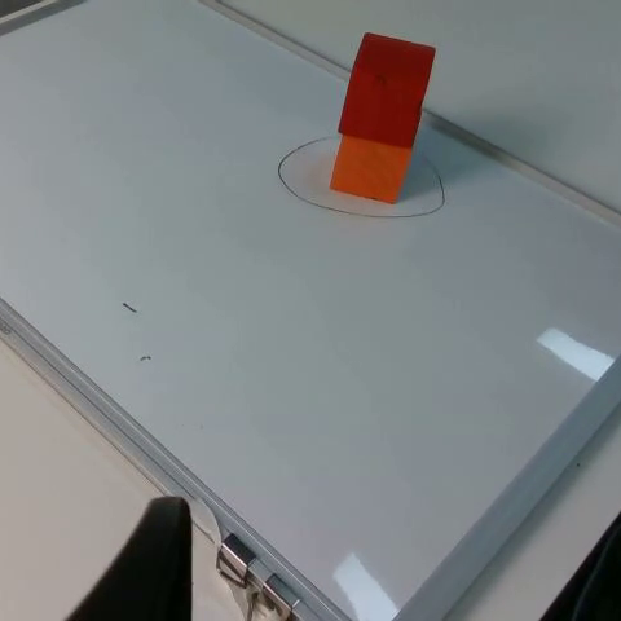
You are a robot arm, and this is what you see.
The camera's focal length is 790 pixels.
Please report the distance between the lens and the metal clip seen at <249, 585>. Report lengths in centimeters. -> Roughly 39.6cm.
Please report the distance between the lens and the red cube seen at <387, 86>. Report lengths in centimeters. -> Roughly 51.6cm.
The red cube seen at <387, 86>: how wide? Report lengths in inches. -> About 1.9in.
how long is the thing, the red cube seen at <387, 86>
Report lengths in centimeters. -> 6.7cm, roughly.
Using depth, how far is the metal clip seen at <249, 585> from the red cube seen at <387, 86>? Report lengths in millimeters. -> I'd say 322mm.
